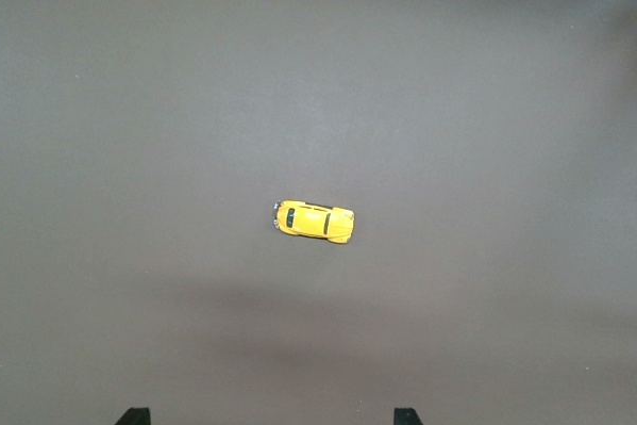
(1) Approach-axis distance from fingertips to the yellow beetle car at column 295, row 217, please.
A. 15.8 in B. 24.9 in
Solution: A
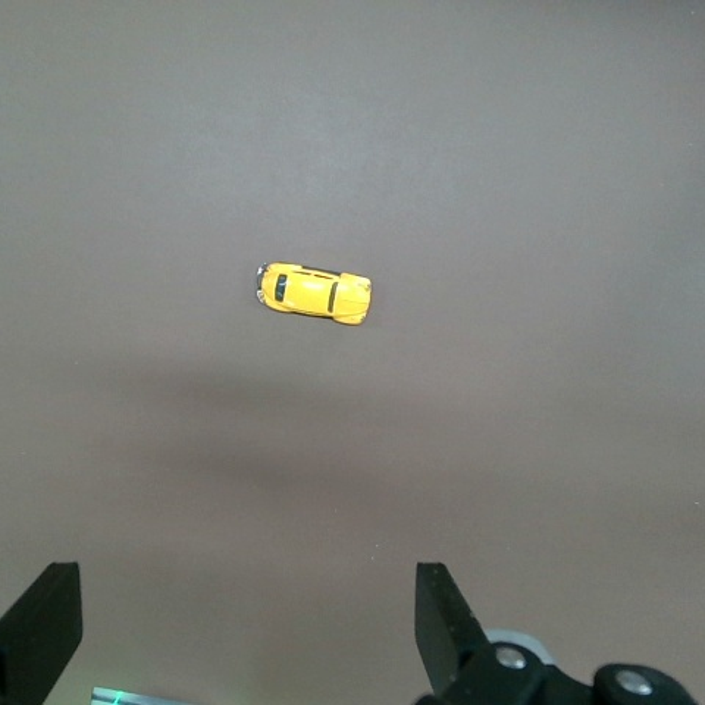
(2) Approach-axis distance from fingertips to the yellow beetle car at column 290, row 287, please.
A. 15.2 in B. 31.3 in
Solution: A
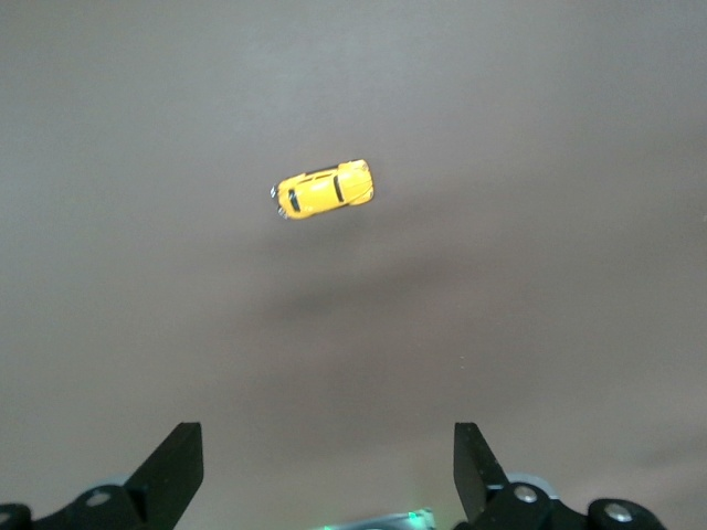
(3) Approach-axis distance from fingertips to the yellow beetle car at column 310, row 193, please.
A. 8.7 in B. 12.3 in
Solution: B
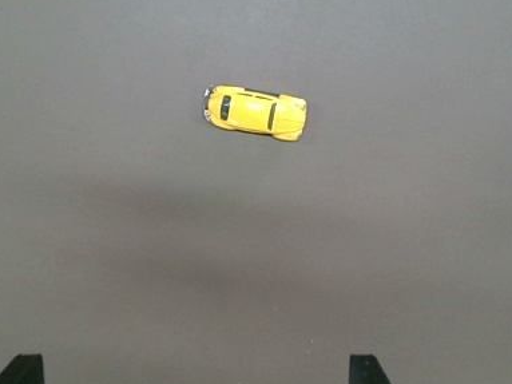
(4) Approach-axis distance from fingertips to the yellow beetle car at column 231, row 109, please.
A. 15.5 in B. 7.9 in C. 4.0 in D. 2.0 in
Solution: A
